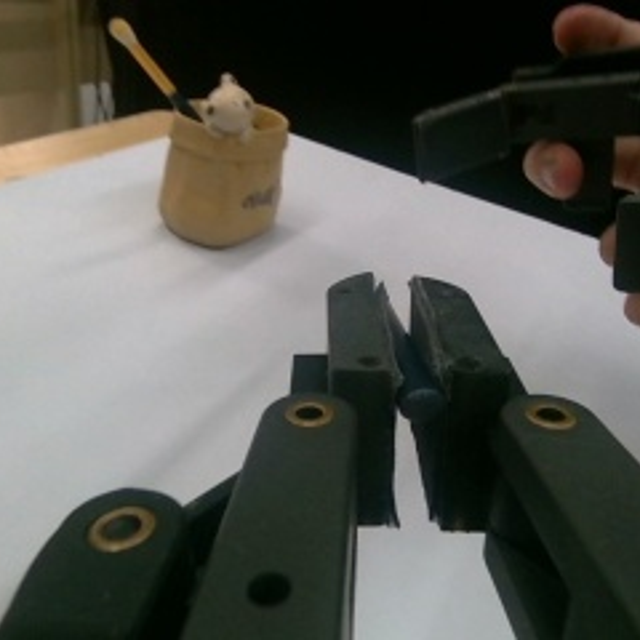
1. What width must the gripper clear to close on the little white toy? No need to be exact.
3 centimetres.
